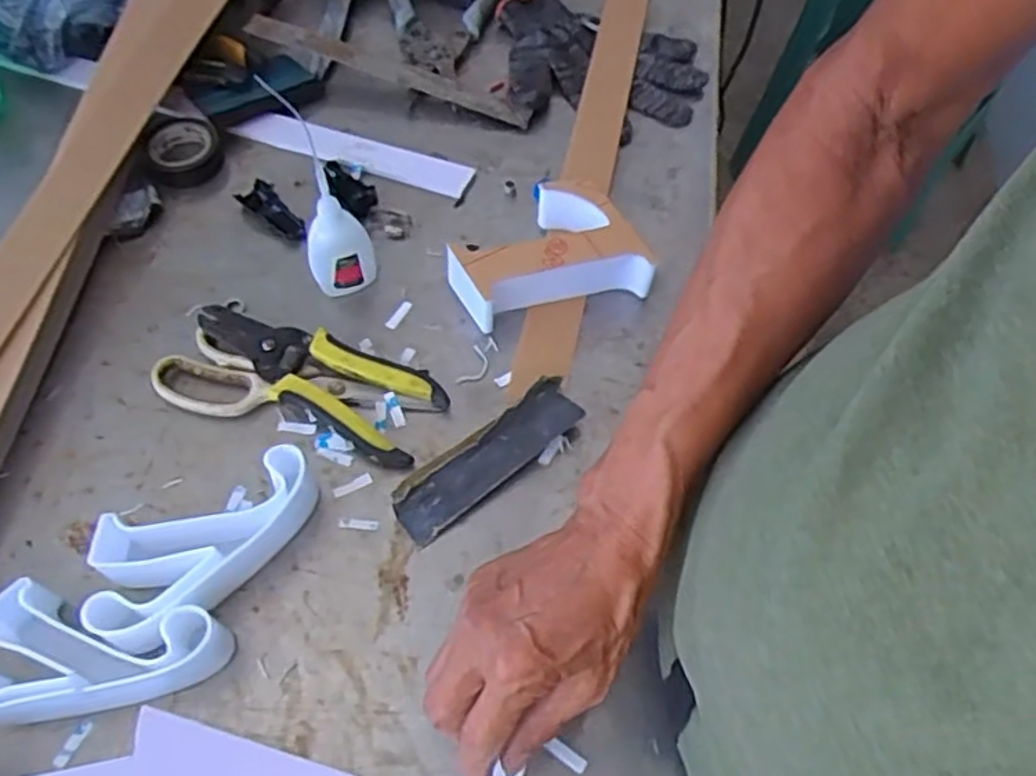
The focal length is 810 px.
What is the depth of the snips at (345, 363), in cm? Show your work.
Edge pixels: (196, 317), (414, 461)
Actual span: about 17.4 cm
Span in the image = sqrt((414 - 196)^2 + (461 - 317)^2) = 261 px
Depth = focal length * actual span / span in the image = 810 * 17.4 / 261 = 54.0 cm
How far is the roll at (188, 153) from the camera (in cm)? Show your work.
Edge pixels: (144, 153), (224, 153)
Actual span: about 6.3 cm
Span in the image = 224 - 144 = 80 px
Depth = focal length * actual span / span in the image = 810 * 6.3 / 80 = 63.8 cm
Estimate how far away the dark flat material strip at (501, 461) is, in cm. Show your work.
Edge pixels: (400, 525), (565, 395)
Actual span: about 13.1 cm
Span in the image = sqrt((565 - 400)^2 + (525 - 395)^2) = 210 px
Depth = focal length * actual span / span in the image = 810 * 13.1 / 210 = 50.5 cm
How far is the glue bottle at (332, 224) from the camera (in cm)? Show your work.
Edge pixels: (266, 82), (329, 296)
Actual span: about 15.2 cm
Span in the image = sqrt((329 - 266)^2 + (296 - 82)^2) = 223 px
Depth = focal length * actual span / span in the image = 810 * 15.2 / 223 = 55.2 cm
